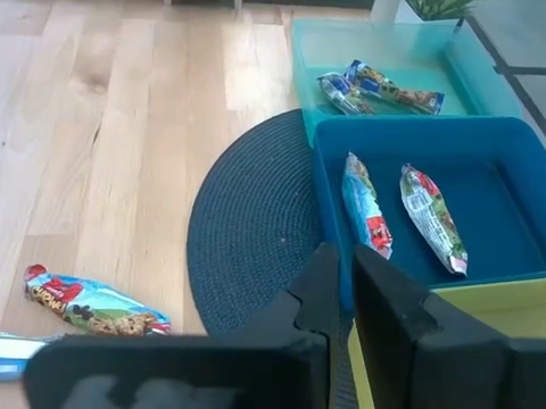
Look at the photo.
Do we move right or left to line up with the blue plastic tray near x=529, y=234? right
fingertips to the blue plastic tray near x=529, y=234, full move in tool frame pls 9.8 inches right, 5.1 inches down, 11.5 inches forward
